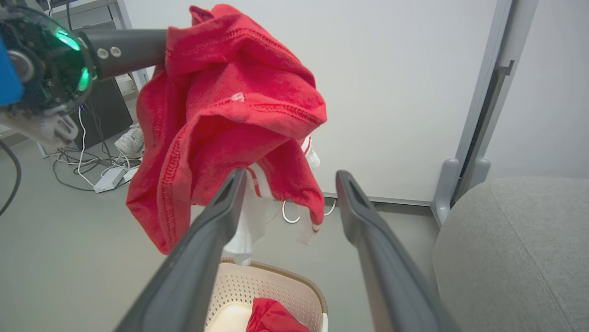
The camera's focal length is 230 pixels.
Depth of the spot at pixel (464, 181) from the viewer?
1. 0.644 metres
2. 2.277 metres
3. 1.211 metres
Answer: 1
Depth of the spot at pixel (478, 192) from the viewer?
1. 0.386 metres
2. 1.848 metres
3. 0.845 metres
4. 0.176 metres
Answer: 1
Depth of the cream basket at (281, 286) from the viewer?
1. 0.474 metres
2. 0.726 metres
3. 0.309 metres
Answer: 1
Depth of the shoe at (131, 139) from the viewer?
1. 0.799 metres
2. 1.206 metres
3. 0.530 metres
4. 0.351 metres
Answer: 2
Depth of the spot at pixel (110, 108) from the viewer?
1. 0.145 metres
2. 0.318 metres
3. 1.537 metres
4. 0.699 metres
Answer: 3
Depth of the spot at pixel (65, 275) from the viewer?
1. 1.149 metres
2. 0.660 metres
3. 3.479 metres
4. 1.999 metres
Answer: 2
